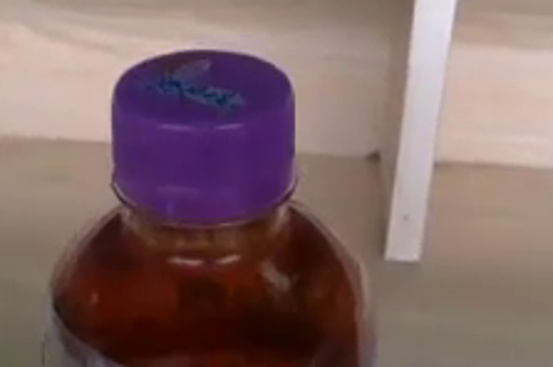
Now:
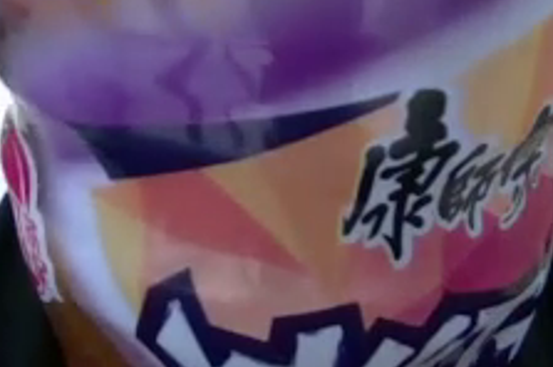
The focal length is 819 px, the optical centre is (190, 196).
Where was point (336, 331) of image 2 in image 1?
moved
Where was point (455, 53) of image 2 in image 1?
moved
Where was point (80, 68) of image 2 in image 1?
moved
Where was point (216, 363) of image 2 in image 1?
moved
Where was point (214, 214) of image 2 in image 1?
moved
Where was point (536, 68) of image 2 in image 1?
moved
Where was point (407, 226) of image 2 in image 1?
moved
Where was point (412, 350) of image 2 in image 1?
on the gripper
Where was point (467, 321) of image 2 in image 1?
on the gripper
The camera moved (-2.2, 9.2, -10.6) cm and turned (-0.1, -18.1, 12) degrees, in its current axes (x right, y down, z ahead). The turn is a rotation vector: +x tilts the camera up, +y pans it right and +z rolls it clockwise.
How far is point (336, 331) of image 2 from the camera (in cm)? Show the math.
Same point in image 1: it moved, so can't triangulate
Estimated depth ≈ 7.4 cm
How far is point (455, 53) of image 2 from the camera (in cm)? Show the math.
Same point in image 1: it moved, so can't triangulate
Estimated depth ≈ 6.2 cm
